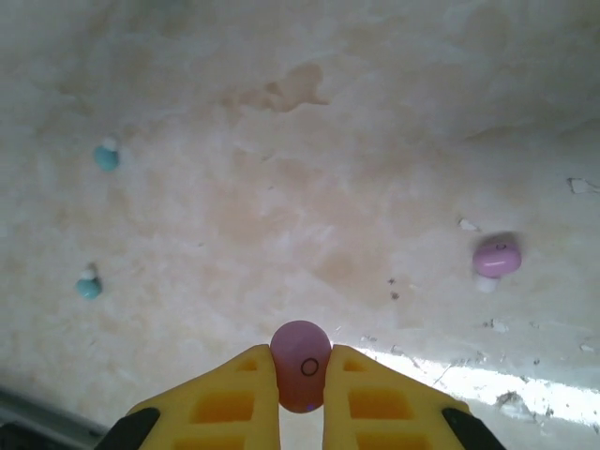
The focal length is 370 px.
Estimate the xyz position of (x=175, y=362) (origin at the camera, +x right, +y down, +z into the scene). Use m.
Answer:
(-0.099, 0.106, 0.291)

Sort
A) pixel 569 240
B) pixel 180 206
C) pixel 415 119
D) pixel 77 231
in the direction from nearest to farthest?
1. pixel 569 240
2. pixel 415 119
3. pixel 180 206
4. pixel 77 231

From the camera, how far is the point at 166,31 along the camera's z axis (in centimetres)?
26.9

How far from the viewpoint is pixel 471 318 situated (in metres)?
0.195

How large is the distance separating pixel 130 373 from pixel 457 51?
13.29 inches

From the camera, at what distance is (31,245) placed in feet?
1.198

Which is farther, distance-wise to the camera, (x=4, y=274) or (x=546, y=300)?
(x=4, y=274)

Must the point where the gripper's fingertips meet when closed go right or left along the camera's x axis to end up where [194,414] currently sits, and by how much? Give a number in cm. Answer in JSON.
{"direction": "left", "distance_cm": 1.9}

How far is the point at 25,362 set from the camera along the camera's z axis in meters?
0.386

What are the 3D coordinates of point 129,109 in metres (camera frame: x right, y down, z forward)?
(-0.135, -0.095, 0.291)

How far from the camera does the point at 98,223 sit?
31.8 cm

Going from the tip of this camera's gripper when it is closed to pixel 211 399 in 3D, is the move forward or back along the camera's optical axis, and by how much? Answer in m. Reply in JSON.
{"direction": "back", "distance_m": 0.023}

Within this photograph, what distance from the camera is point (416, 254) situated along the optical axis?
0.205m

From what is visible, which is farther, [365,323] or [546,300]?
[365,323]

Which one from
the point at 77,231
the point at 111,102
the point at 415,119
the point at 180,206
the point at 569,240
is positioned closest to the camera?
the point at 569,240

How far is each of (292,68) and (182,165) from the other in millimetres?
107

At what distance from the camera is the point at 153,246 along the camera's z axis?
0.292m

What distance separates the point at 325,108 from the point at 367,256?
9.2cm

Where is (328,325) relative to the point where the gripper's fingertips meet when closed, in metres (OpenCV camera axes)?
(0.017, 0.025, 0.138)

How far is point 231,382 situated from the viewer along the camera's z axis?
7.3cm

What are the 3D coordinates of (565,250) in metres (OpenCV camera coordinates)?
(0.127, 0.010, 0.174)

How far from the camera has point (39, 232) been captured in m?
0.357

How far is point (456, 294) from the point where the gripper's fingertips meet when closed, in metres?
0.133

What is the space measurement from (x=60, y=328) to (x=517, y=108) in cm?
41.2

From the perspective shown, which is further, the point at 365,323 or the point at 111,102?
the point at 111,102

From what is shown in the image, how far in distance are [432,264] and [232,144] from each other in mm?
150

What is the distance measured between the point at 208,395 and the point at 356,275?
0.159 metres
